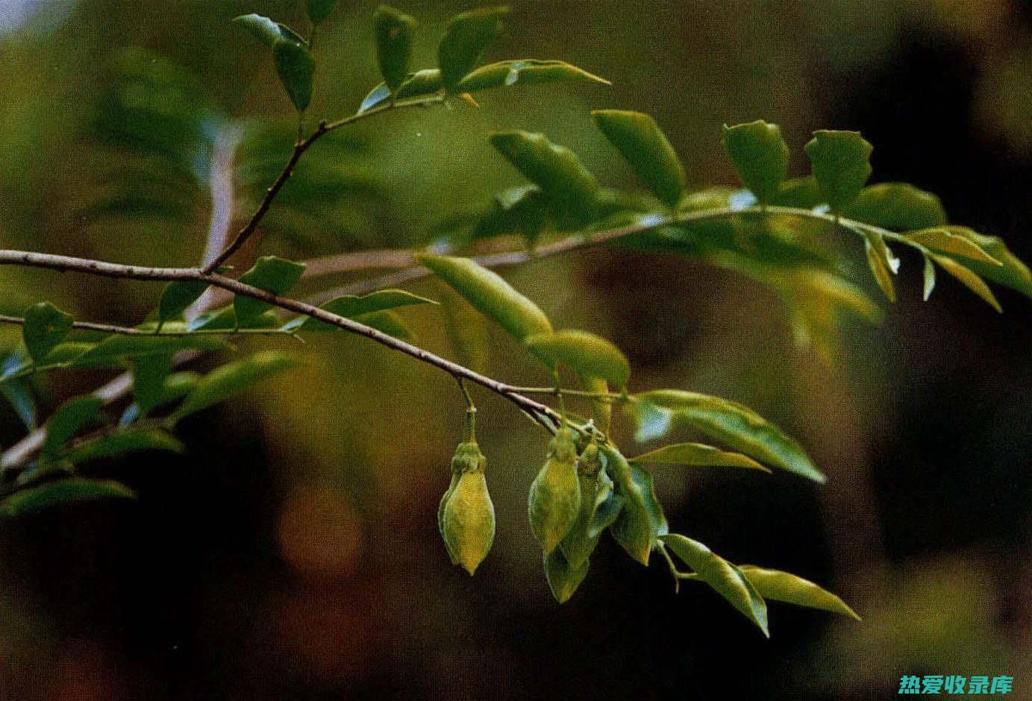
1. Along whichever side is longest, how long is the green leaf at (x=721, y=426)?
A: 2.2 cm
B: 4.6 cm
B
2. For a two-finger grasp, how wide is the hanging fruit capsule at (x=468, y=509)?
1.2 cm
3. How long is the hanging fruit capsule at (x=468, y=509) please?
3.1 cm
